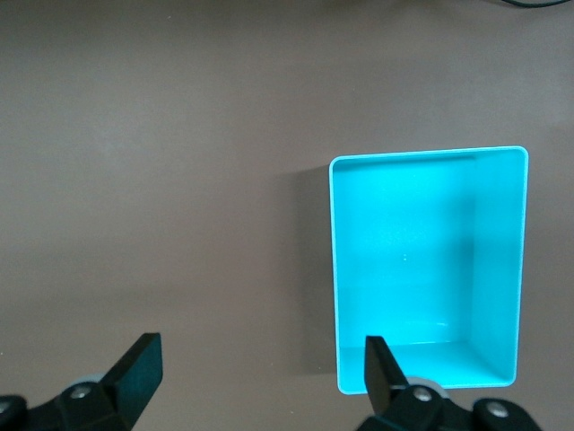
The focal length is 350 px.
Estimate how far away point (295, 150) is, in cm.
51.6
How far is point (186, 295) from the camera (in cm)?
55.3
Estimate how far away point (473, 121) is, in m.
0.505
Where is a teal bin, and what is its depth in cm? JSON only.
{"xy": [427, 224], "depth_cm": 52.8}
